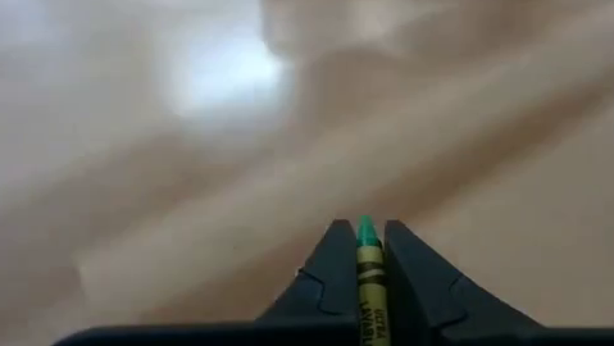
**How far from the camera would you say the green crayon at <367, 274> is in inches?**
Approximately 3 in.

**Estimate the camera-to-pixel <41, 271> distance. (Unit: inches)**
It's about 4 in away.

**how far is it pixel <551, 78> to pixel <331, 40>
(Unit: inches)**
About 4 in.

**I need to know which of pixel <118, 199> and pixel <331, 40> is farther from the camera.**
The more distant is pixel <331, 40>.

